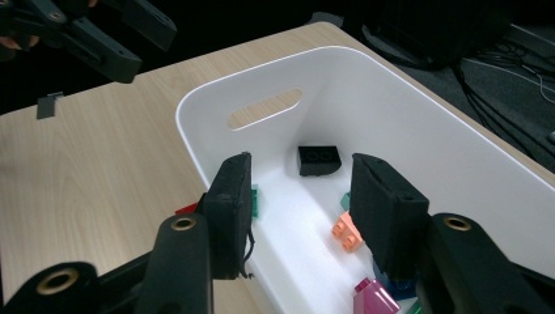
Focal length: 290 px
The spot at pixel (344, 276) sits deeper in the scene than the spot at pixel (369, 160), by 18 cm.
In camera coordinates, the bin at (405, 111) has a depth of 25 cm.
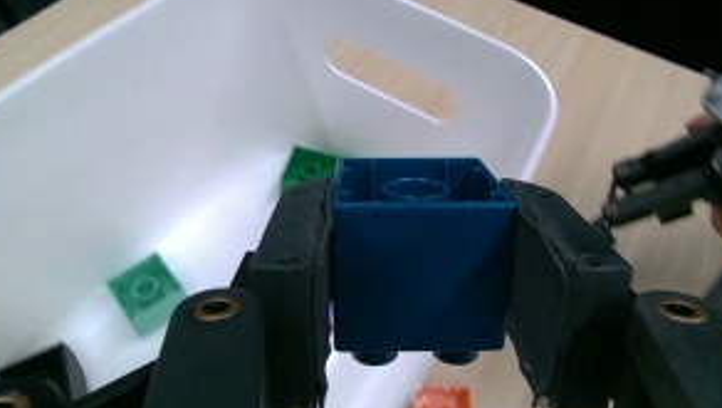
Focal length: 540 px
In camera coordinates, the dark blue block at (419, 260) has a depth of 9 cm.
